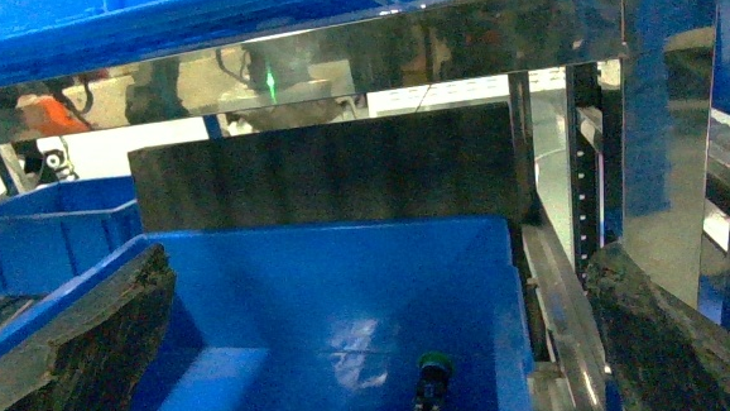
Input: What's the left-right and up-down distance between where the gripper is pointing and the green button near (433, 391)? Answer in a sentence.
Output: Translate 3.2 in to the right and 14.7 in down.
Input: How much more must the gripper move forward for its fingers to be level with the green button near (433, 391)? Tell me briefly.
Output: Estimated 9.0 in.
